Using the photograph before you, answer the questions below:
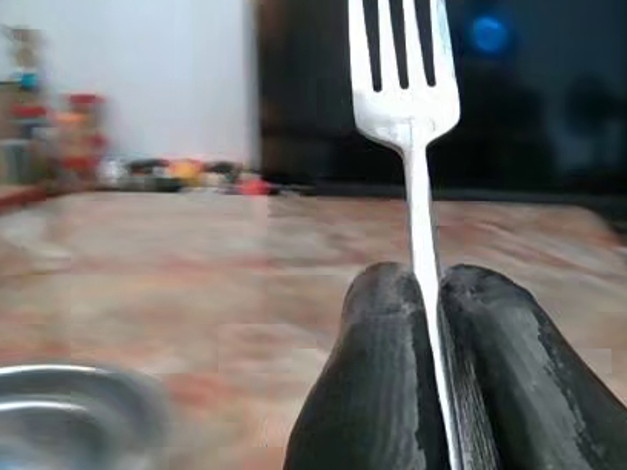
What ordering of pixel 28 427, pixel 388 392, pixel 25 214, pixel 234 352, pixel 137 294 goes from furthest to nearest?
1. pixel 25 214
2. pixel 137 294
3. pixel 234 352
4. pixel 28 427
5. pixel 388 392

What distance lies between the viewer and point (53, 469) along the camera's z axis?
0.305 metres

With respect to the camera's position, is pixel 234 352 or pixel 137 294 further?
pixel 137 294

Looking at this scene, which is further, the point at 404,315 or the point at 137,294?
the point at 137,294

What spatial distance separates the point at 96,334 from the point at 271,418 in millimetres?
208

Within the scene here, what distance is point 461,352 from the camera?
7.5 centimetres

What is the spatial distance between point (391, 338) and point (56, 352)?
477 millimetres

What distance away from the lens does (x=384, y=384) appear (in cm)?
6.4

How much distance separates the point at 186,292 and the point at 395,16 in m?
0.497

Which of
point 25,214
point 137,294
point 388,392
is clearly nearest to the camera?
point 388,392

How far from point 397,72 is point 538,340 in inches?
3.25

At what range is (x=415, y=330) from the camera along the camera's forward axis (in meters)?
0.074

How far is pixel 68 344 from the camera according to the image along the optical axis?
505mm

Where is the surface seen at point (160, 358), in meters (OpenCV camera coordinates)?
(-0.115, 0.094, 0.478)

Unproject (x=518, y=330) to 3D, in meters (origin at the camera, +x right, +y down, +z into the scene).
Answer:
(0.024, 0.011, 0.070)

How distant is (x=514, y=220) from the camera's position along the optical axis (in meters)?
0.866

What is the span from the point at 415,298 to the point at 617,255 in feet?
2.300

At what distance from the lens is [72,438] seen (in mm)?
312

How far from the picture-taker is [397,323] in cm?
7.5

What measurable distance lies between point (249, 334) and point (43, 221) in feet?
1.840

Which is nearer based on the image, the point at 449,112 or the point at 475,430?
the point at 475,430

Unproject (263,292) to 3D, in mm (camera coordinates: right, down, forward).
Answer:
(-48, 56, 608)

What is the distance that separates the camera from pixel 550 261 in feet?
2.236
